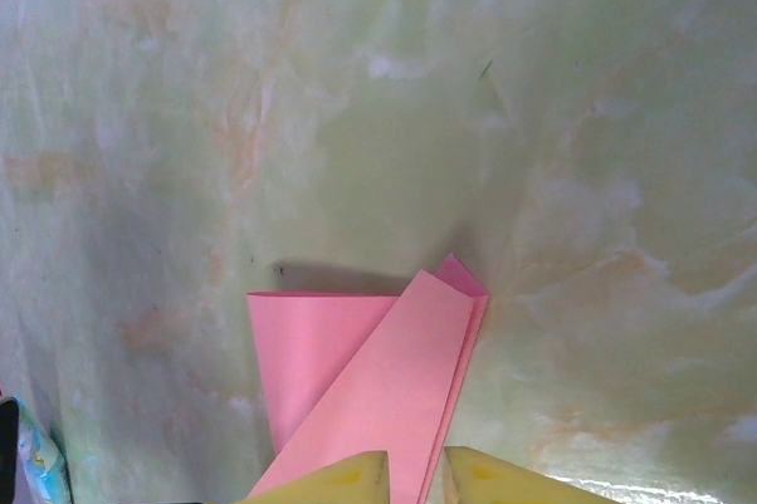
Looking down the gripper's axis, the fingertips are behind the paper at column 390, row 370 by four centimetres.
